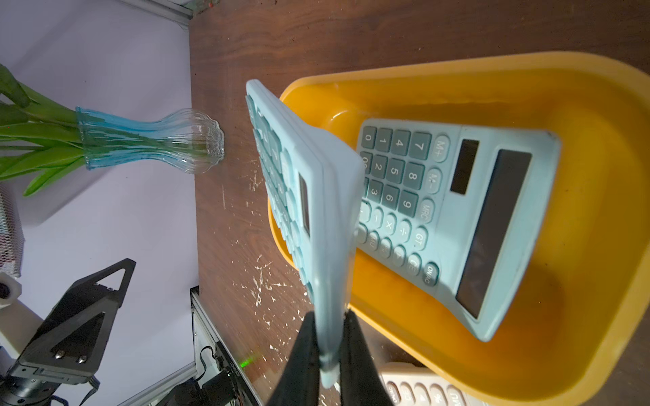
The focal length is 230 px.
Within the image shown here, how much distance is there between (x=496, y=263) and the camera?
0.128 m

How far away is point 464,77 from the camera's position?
112mm

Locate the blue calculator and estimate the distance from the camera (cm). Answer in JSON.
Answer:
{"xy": [317, 218], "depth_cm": 7.7}

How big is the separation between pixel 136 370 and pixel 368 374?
0.988m

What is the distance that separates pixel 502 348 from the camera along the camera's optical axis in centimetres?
13.5

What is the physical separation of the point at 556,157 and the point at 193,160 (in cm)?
46.6

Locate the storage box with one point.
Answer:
(580, 140)

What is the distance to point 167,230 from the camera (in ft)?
2.093

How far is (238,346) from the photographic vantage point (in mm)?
539

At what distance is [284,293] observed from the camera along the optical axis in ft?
1.213

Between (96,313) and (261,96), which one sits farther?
(96,313)

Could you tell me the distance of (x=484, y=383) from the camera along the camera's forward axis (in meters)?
0.123

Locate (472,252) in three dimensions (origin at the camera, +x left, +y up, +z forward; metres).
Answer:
(-0.092, -0.031, 0.141)

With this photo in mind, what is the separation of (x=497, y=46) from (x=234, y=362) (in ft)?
2.339

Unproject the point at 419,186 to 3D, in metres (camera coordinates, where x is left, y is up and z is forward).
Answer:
(-0.070, 0.009, 0.168)

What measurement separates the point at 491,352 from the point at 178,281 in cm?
81.5

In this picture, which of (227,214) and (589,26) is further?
(227,214)

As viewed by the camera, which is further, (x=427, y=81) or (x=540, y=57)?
(x=427, y=81)

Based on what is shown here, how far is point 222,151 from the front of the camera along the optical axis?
1.462 feet
